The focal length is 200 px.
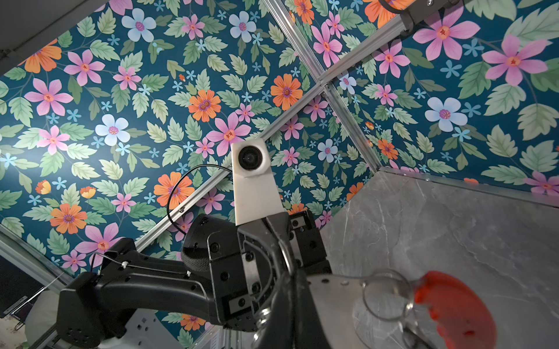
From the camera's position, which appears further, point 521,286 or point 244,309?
point 521,286

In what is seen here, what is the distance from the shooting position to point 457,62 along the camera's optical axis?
1.185 feet

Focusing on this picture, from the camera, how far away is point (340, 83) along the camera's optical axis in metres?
0.680

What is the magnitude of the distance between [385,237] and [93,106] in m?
0.908

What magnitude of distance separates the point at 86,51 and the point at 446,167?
1.061 meters

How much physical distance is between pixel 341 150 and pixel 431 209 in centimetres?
38.1

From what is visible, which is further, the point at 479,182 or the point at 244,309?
the point at 479,182

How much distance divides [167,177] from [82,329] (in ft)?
1.447

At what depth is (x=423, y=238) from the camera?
0.455 meters

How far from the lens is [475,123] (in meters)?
0.406

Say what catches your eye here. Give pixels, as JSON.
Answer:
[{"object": "ring", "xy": [387, 298]}]

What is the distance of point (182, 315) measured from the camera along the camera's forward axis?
2.328ft

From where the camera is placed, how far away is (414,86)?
46.2cm

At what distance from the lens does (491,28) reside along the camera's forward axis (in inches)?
11.66

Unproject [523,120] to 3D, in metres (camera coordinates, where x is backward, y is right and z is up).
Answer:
(-0.337, 0.397, 0.078)

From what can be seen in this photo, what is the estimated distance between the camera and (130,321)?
323 mm

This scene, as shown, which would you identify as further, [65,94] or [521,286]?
[65,94]

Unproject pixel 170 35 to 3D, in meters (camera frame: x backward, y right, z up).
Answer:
(-0.608, -0.382, 0.388)
